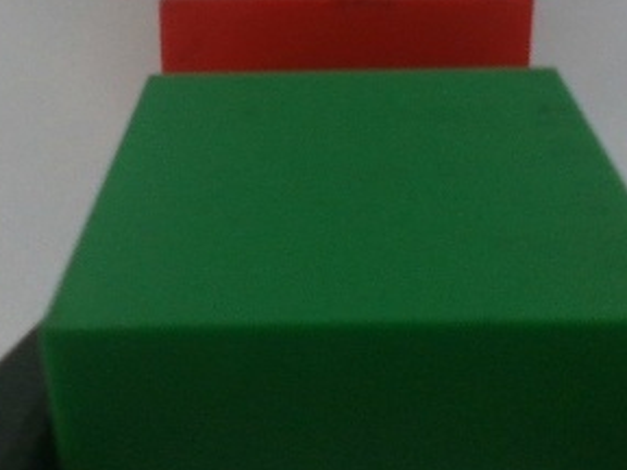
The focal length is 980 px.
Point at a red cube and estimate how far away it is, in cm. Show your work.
Location: (268, 9)
Opposite edges: (161, 11), (531, 7)
Apparent size = √((531 - 161)² + (11 - 7)²) = 370 px
True size ≈ 5.1 cm
Depth = focal length × true size / apparent size = 980 × 5.1 / 370 = 13.5 cm
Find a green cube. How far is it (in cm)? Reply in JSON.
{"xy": [371, 299], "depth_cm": 8.1}
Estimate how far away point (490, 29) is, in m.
0.137
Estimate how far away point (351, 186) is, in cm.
9.8
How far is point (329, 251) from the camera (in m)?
0.088
